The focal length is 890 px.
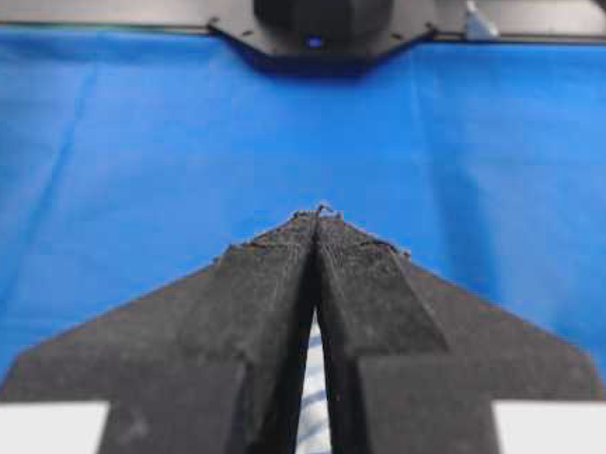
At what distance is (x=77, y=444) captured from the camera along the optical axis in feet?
0.256

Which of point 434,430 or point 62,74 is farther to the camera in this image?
point 62,74

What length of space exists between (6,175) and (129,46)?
190 mm

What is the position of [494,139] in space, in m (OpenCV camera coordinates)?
(0.151, -0.069, 0.702)

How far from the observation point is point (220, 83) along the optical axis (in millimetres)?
751

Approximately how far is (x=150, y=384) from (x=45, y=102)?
26.48 inches

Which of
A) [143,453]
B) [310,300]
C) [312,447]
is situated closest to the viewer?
[143,453]

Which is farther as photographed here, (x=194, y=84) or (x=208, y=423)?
(x=194, y=84)

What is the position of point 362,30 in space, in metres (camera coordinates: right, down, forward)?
(0.052, -0.172, 0.776)

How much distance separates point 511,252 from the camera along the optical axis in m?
0.593

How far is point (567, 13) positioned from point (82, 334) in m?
0.844

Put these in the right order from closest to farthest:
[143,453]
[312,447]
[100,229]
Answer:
[143,453]
[312,447]
[100,229]

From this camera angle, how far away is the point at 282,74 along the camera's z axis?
0.761 meters

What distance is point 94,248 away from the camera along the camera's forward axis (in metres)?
0.589

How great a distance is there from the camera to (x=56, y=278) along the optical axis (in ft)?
1.846

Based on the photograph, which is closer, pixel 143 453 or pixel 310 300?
pixel 143 453

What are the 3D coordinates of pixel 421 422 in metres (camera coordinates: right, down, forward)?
(0.012, 0.019, 0.088)

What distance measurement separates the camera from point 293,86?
74.9 cm

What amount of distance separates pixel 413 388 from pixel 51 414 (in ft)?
0.114

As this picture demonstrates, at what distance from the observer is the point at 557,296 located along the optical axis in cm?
55.8

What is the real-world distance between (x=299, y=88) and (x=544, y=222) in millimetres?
241

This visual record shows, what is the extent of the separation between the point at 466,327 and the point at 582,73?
0.724 metres

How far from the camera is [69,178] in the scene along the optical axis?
2.133ft
